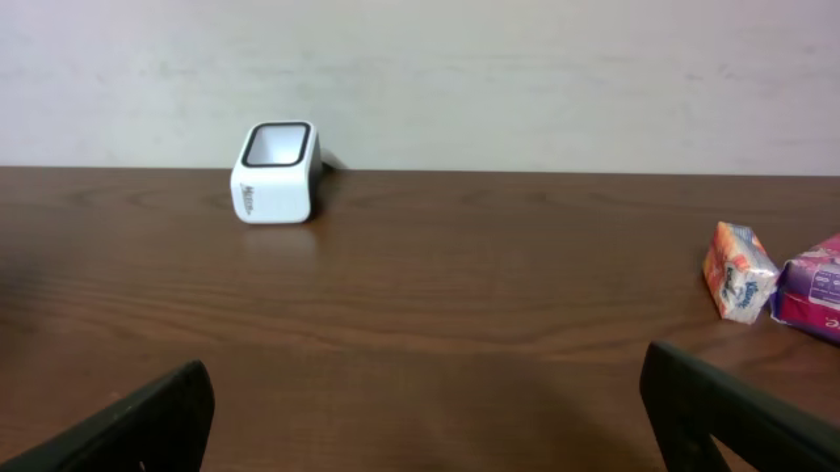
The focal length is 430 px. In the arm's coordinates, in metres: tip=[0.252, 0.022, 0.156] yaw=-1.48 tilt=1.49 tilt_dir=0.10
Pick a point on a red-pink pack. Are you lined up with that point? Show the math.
Red-pink pack: at (806, 299)
Going straight down, the gripper lands: below the picture
Error right in the picture ≈ 0.285 m
Error up in the picture ≈ 0.188 m
Picture right, in the arm's axes = (cos(yaw), sin(yaw)) = (cos(-1.48), sin(-1.48)) = (0.091, -0.996)
Picture up, in the arm's axes = (-sin(yaw), cos(yaw)) = (0.996, 0.091)
Move = error right × picture right + error up × picture up = 0.285 × (0.091, -0.996) + 0.188 × (0.996, 0.091) = (0.213, -0.267) m
Target = tip + move = (0.252, 0.022) + (0.213, -0.267) = (0.465, -0.245) m
Distance to move = √(0.213² + (-0.267)²) = 0.342 m
Lined up (within 0.02 m)? 0.342 ≥ 0.02, so no
